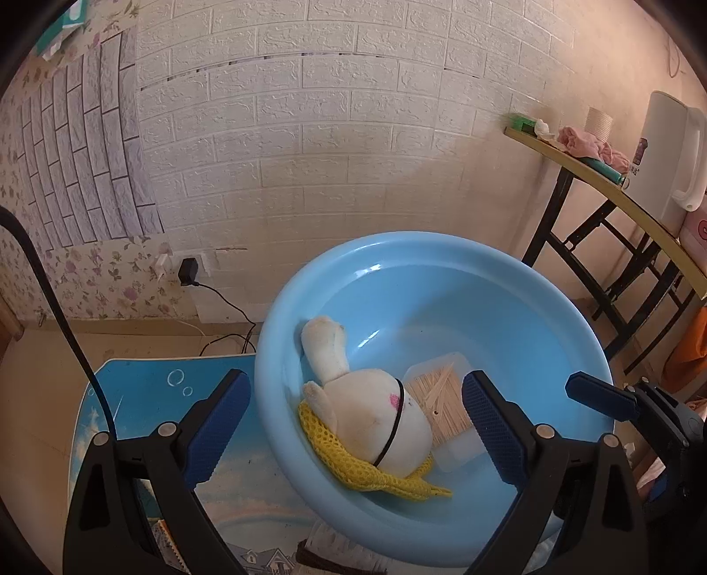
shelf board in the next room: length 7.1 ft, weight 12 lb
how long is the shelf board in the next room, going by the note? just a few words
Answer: 7.1 ft
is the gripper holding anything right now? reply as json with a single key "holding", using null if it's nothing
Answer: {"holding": null}
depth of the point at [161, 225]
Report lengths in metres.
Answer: around 0.571 m
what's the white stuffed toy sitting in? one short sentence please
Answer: the white stuffed toy is in the blue basin.
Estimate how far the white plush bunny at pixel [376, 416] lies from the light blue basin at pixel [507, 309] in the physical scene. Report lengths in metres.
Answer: around 0.173 m
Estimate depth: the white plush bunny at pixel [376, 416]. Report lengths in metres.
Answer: around 0.136 m
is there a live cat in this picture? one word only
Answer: no
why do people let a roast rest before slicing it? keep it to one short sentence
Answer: resting helps the meat hold onto its juices when you cut it.
